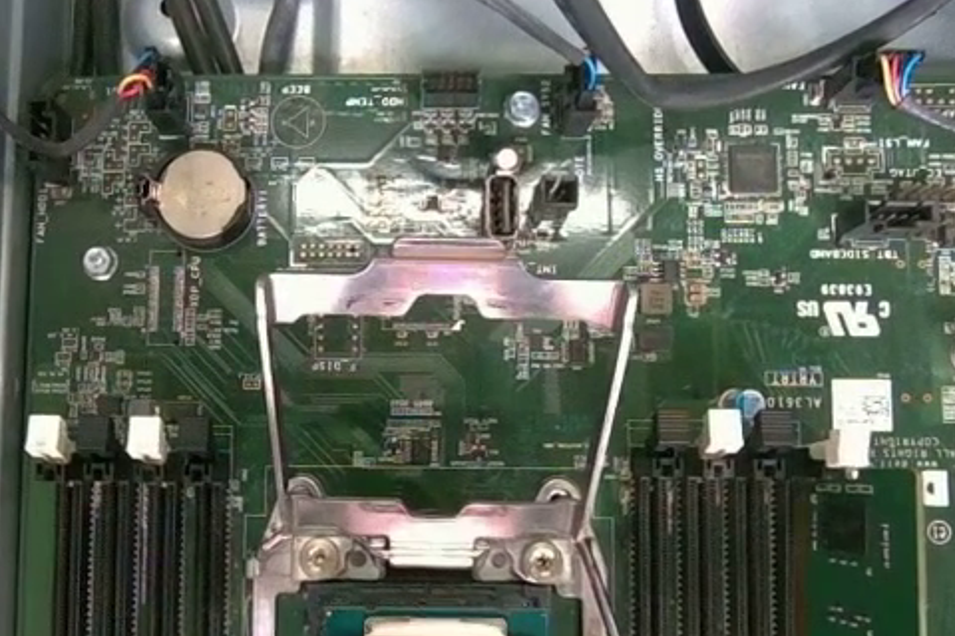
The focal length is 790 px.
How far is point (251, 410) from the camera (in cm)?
17.3
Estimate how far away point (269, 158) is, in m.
0.18
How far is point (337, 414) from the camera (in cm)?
17.3
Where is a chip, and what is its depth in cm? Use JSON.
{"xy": [755, 159], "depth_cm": 17.5}
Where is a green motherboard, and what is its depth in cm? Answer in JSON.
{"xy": [820, 253], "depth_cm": 17.3}
